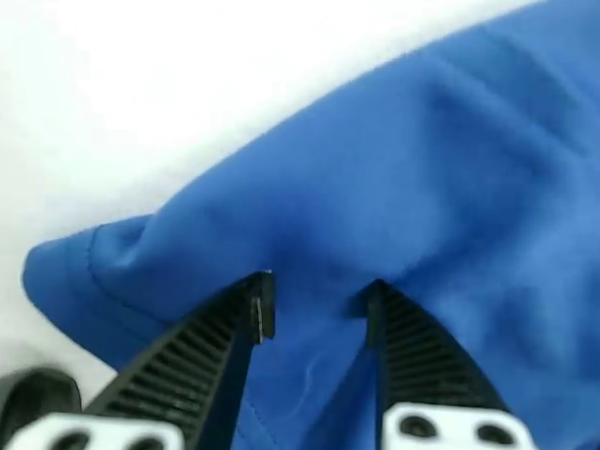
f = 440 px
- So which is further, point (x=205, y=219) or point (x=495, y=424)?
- point (x=205, y=219)
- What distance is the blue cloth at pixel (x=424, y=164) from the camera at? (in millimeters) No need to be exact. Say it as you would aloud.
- one hundred twenty-five millimetres
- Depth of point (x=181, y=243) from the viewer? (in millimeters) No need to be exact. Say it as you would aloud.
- one hundred nineteen millimetres
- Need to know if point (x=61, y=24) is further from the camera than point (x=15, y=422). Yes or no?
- no
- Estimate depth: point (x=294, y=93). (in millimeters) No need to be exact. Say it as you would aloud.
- one hundred seventeen millimetres
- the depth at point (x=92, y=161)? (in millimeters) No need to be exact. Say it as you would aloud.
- one hundred twenty-one millimetres
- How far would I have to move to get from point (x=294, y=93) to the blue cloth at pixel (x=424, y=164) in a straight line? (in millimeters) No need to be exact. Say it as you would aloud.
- forty-one millimetres
